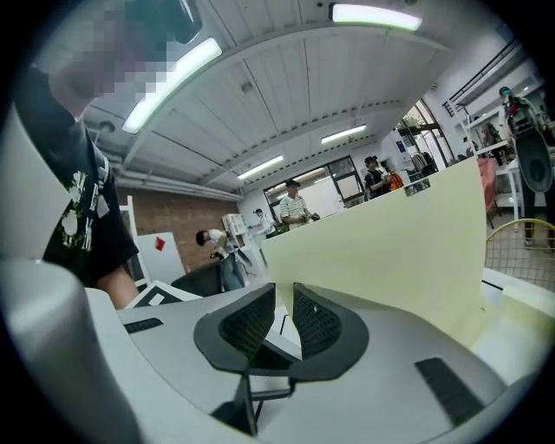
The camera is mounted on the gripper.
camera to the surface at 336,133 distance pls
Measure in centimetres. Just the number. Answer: 246.2
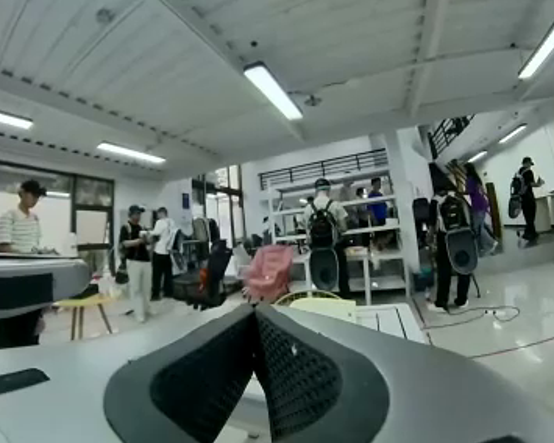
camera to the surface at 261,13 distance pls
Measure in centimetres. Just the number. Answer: 143.7
